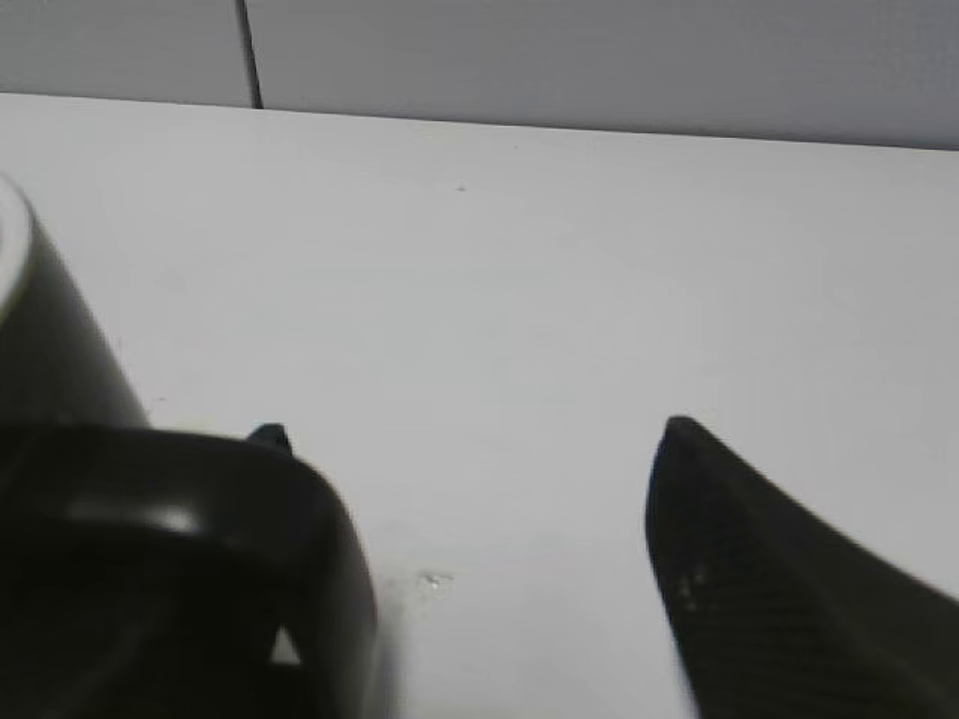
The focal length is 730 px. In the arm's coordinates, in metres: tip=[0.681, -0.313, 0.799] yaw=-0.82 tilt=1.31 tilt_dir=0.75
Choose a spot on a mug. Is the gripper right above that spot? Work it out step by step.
Mug: pixel (53, 352)
Where the gripper would land: (477, 605)
Error right in the image ~ -0.043 m
Error up in the image ~ -0.020 m, ignoring height (the point only appears above the landing spot because of the viewpoint)
Image right, in the arm's axes = (cos(yaw), sin(yaw)) = (cos(-0.82), sin(-0.82)) = (0.682, -0.731)
Image up, in the arm's axes = (-sin(yaw), cos(yaw)) = (0.731, 0.682)
Move = error right * image right + error up * image up = -0.043 * (0.682, -0.731) + (-0.020) * (0.731, 0.682) = (-0.044, 0.018) m
Target = tip + move = (0.681, -0.313) + (-0.044, 0.018) = (0.637, -0.295) m
Length of the move = sqrt((-0.044)**2 + 0.018**2) = 0.048 m
Lined up (within 0.02 m)? 0.048 >= 0.02, so no
